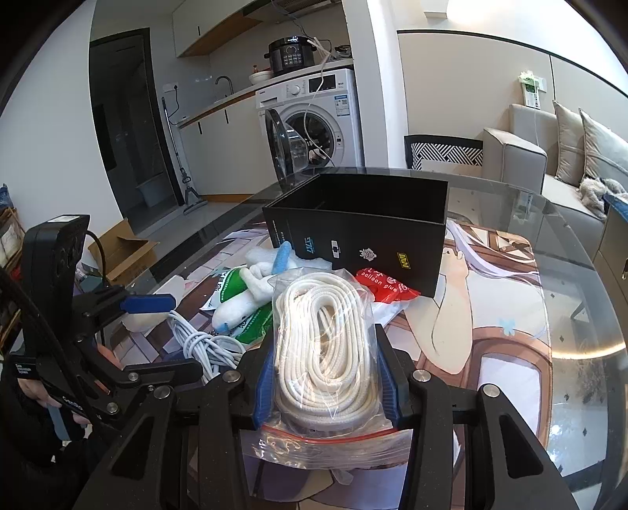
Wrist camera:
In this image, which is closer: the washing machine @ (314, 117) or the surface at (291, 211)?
The surface at (291, 211).
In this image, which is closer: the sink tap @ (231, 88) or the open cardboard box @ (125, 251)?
The open cardboard box.
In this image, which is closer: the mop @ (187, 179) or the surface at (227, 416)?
The surface at (227, 416).
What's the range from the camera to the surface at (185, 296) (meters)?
Approximately 0.260 m.
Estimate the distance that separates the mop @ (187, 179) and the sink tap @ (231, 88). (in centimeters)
Approximately 101.9 cm.
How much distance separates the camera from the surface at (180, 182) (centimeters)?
Approximately 194.8 cm.
